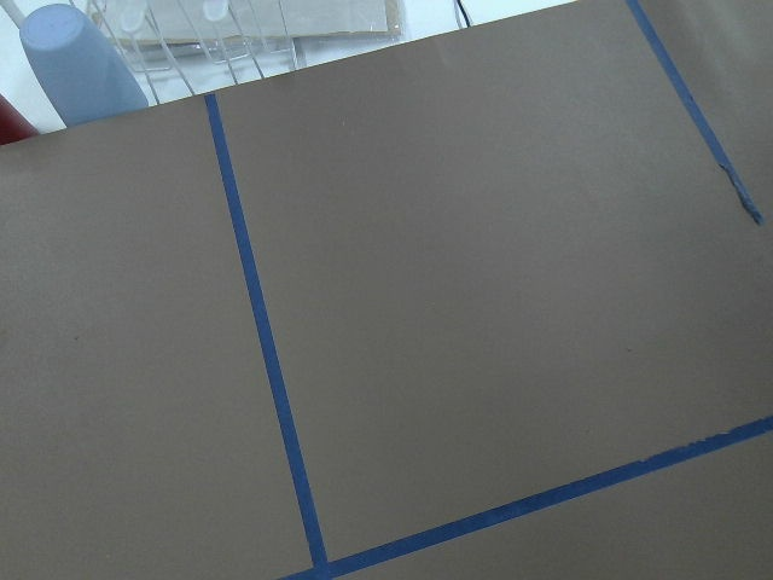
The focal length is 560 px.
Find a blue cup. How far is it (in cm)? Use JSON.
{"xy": [81, 73], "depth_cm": 47.0}
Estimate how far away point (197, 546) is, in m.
0.381
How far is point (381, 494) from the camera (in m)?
0.391
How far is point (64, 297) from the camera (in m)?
0.439
